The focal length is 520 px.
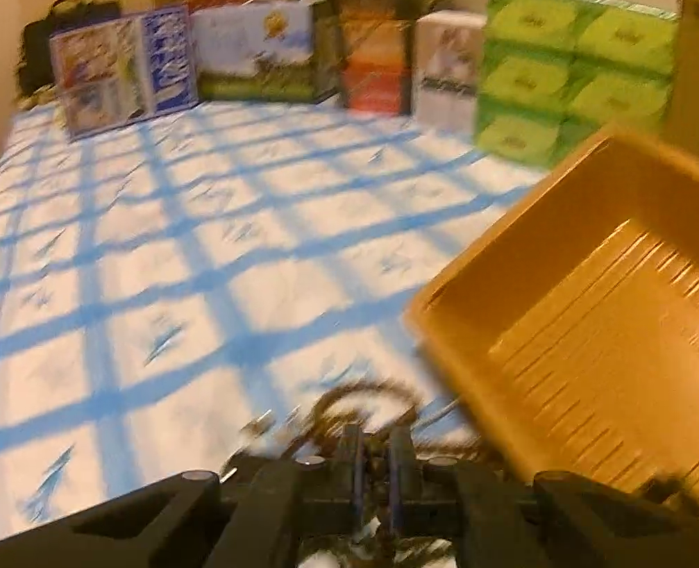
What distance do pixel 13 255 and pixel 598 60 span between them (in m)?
0.75

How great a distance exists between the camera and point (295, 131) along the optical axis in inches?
32.25

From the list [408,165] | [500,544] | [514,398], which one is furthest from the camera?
[408,165]

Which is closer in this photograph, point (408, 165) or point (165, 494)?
point (165, 494)

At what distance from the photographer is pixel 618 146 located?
1.103 feet

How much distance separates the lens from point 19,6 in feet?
4.23

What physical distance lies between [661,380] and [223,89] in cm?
97.2

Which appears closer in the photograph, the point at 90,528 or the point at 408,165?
the point at 90,528

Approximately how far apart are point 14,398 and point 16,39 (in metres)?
1.62

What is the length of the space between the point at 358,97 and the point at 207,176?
36.4 centimetres

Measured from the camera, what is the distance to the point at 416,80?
78.9 cm

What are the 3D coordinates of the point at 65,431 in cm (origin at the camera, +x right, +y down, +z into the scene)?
(-20.0, 10.0, 31.3)

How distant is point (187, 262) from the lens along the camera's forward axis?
0.49m

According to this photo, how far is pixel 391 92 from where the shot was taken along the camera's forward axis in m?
0.86

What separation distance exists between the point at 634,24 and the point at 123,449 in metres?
0.68

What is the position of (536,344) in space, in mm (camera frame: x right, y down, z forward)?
(134, 42, 354)

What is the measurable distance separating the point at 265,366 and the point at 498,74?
52.3 centimetres

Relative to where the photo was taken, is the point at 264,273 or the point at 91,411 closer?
the point at 91,411

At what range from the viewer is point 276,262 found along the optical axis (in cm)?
47.9

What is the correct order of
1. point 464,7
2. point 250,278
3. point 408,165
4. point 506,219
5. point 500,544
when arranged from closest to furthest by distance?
1. point 500,544
2. point 506,219
3. point 250,278
4. point 408,165
5. point 464,7

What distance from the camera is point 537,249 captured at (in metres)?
0.36

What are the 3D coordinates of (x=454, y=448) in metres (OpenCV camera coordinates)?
(0.062, 0.098, 0.293)

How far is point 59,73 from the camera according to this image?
2.692 feet
